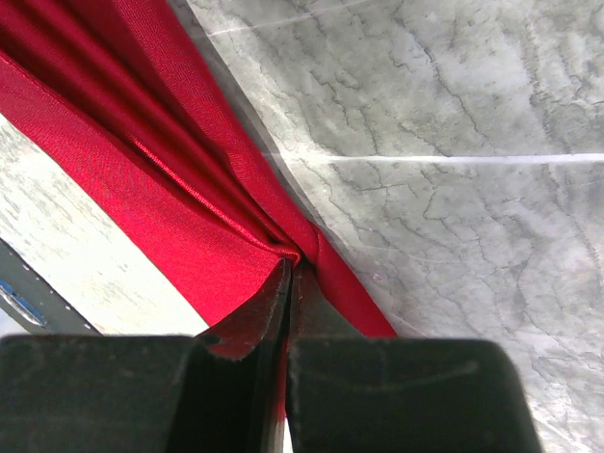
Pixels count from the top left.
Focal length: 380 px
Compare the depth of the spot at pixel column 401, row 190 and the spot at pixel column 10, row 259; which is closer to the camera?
spot at pixel column 401, row 190
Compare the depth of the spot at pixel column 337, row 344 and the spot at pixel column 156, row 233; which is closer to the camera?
spot at pixel column 337, row 344
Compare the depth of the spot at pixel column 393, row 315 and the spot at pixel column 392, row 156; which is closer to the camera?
spot at pixel column 392, row 156
